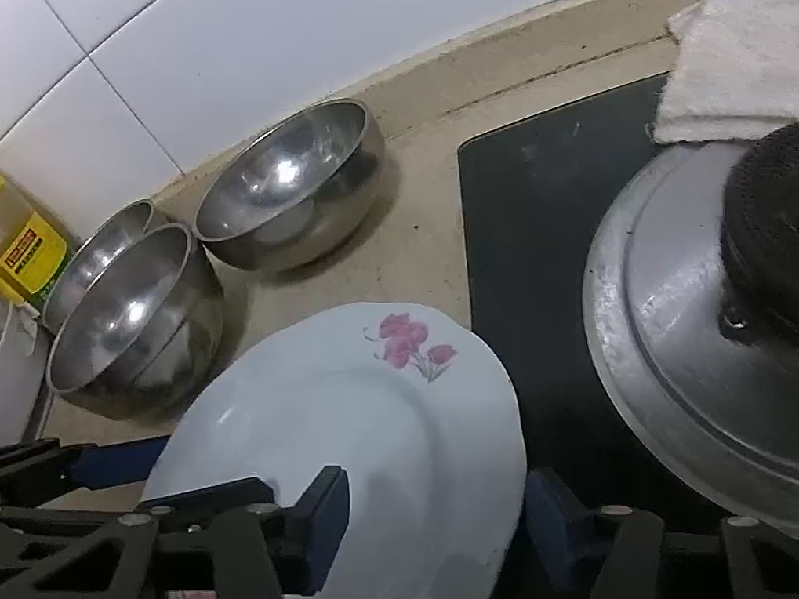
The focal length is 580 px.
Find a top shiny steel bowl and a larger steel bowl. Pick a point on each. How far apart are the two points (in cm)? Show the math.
Top shiny steel bowl: pixel (128, 224), depth ~ 38.4 cm
Larger steel bowl: pixel (268, 224), depth ~ 26.7 cm
Gap across the image ~ 15.0 cm
Depth gap = 38.4 - 26.7 = 11.7 cm
Distance = sqrt(gap across the image**2 + depth gap**2) = sqrt(15.0**2 + 11.7**2) = 19.0 cm
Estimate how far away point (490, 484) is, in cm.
15.7
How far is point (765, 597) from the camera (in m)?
0.06
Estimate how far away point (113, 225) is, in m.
0.39
